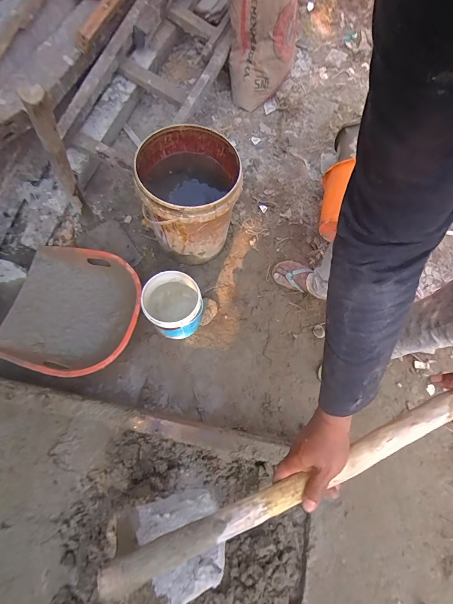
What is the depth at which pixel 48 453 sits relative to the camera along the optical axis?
3.017 ft

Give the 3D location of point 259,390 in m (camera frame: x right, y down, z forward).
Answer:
(0.113, 0.296, 1.007)

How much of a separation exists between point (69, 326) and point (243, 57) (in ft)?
4.19

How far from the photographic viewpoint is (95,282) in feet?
3.50

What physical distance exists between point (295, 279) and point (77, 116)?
95.1 centimetres

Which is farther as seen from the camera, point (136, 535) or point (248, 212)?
point (248, 212)

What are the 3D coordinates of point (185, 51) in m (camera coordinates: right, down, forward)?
(-0.200, -1.224, 1.465)

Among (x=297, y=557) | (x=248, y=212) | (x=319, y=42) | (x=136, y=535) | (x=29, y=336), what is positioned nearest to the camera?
(x=136, y=535)

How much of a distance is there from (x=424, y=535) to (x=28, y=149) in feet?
5.93

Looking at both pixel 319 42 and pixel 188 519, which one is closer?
pixel 188 519

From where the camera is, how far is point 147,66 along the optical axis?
1.29 meters

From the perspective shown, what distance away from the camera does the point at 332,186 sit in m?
1.06

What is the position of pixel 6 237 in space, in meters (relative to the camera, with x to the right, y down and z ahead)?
(-0.831, -0.245, 1.130)

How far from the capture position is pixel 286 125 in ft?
4.56

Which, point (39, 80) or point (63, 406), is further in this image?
point (39, 80)

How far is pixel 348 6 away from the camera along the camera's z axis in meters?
1.70

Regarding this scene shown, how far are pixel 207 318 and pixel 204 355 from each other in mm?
133

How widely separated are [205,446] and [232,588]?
318 millimetres

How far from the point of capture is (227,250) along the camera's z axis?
1161mm

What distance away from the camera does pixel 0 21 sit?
3.374 feet

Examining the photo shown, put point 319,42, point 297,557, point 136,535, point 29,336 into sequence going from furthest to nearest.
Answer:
point 319,42, point 29,336, point 297,557, point 136,535

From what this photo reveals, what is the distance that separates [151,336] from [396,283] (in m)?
0.84

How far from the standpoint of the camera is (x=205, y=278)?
1127 mm
